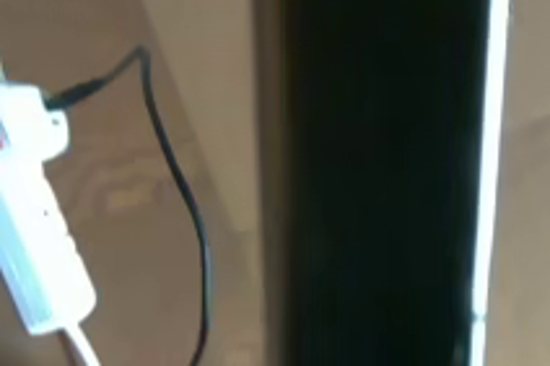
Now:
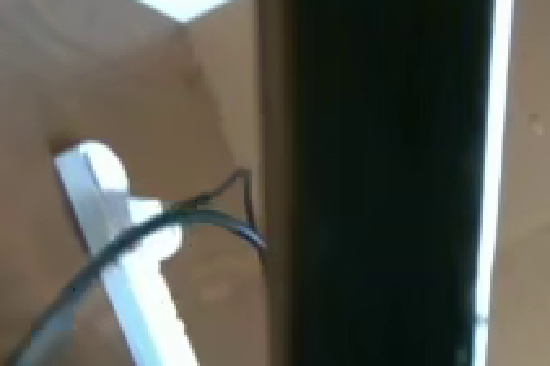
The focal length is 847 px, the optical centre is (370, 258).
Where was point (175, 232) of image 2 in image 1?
[59, 126]
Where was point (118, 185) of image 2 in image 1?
out of view
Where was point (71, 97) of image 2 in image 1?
out of view
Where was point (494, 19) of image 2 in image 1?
on the gripper
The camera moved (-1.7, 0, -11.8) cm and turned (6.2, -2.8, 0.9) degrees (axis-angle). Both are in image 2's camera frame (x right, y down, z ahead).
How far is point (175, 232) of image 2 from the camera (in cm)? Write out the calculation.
Match in image 1: (59, 126)
Lens distortion: small
With the camera's turn undone = (59, 126) rotated by (-6.2, 2.8, -0.9) degrees = (107, 225)
Shift in x = 107 - 175 = -68 px
Pixels from centre = 107 - 370 = -263 px
Depth = (focal length * move right - pixels from centre * move ahead) / shift = (847 * (-1.7) - (-263) * (-11.8)) / (-68) = (-1439.9 - 3103.4) / (-68) = -4543.3 / (-68) = 66.8 cm
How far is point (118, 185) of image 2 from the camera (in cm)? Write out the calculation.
Match in image 1: out of view, so can't triangulate
Depth by eye: about 66.3 cm
